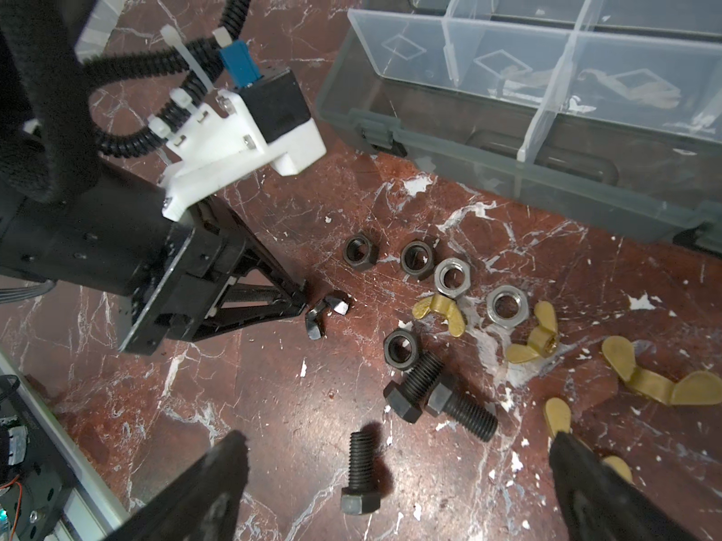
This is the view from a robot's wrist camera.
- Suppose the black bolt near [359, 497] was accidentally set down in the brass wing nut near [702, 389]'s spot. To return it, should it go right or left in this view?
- left
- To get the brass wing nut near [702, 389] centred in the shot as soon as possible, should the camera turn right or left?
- right
